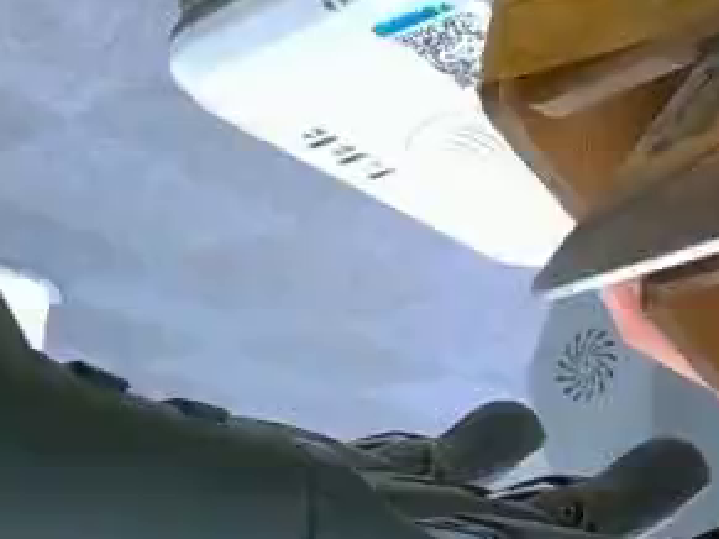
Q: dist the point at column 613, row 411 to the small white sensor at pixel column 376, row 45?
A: 43.1 inches
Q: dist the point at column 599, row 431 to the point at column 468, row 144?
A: 42.1 inches
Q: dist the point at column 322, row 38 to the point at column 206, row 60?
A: 1.2 inches
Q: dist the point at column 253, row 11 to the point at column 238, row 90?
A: 0.8 inches
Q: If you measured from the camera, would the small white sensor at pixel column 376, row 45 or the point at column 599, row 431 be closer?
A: the small white sensor at pixel column 376, row 45
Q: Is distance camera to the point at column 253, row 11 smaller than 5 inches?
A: no
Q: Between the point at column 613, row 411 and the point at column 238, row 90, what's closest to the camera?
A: the point at column 238, row 90
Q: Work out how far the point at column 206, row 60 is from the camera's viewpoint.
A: 8.7 inches
